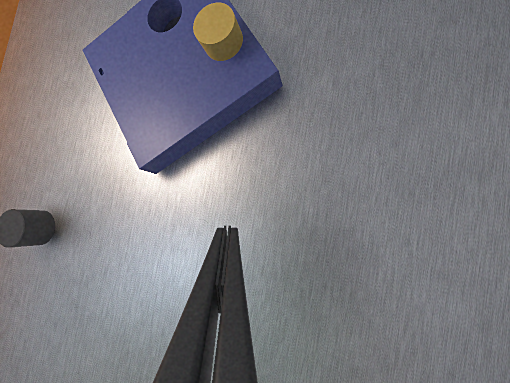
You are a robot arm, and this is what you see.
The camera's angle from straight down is 16 deg.
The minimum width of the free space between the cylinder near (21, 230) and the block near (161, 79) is 17.5cm.
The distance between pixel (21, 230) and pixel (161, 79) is 27.1cm.
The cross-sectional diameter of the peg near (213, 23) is 4.8cm.
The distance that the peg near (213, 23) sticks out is 3.1cm.
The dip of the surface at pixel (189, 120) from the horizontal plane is 0 deg.
